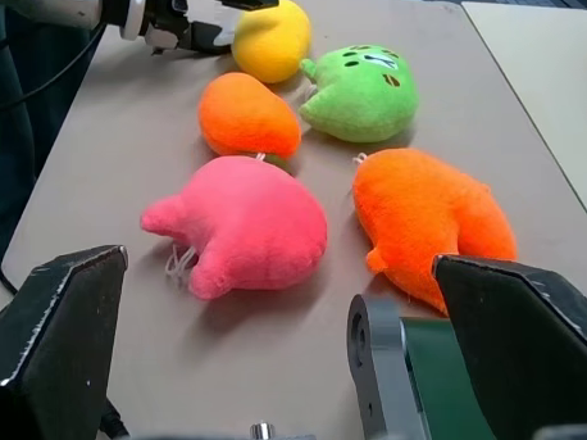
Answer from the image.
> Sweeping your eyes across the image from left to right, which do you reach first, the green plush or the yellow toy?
The yellow toy.
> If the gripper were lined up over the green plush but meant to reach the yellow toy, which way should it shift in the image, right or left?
Left.
